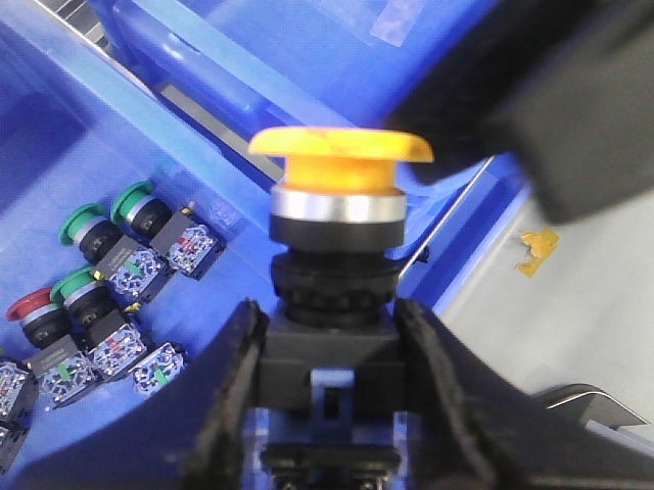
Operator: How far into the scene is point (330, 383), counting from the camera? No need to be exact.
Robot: about 4 inches
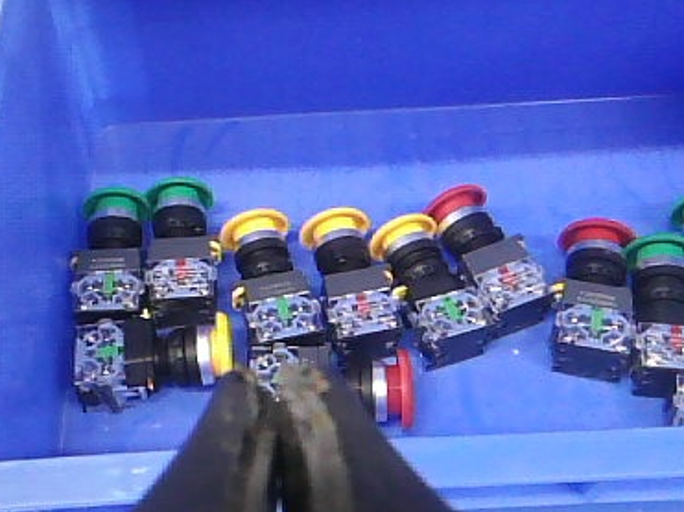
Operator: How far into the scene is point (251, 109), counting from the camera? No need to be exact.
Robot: about 22 inches
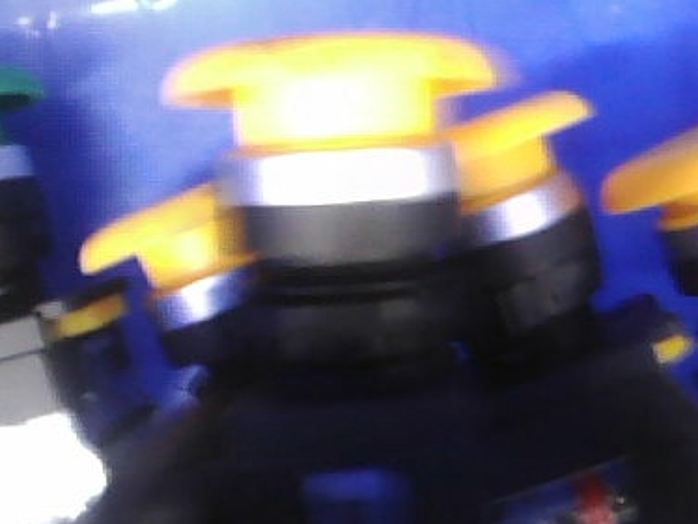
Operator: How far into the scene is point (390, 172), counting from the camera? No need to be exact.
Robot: about 4 inches
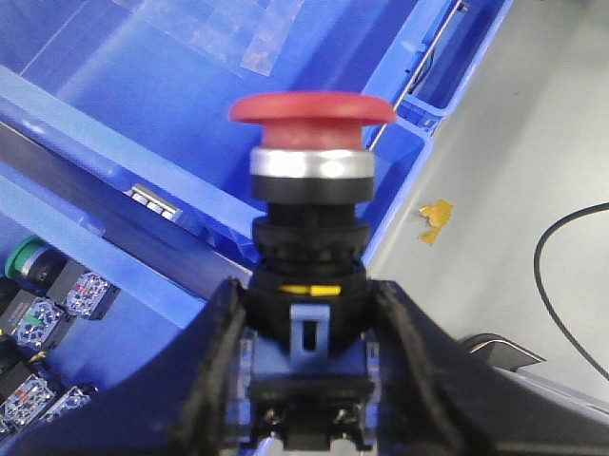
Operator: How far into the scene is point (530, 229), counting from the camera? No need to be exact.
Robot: about 47 inches
